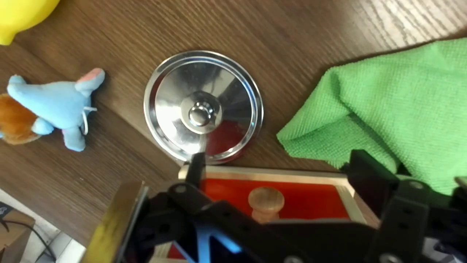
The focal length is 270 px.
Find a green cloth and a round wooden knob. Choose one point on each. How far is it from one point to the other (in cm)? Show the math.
Green cloth: at (394, 110), depth ~ 17.7 cm
Round wooden knob: at (266, 200), depth ~ 17.6 cm
Difference across the image ~ 10.3 cm
Depth difference = 17.7 - 17.6 = 0.1 cm
Straight-line distance = sqrt(difference across the image**2 + depth difference**2) = sqrt(10.3**2 + 0.1**2) = 10.3 cm
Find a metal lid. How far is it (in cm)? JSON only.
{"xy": [202, 106], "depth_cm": 21.8}
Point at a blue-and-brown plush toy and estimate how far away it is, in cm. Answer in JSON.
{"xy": [55, 106], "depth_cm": 20.0}
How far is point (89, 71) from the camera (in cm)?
22.3
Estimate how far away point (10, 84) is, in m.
0.187
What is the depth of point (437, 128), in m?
0.179
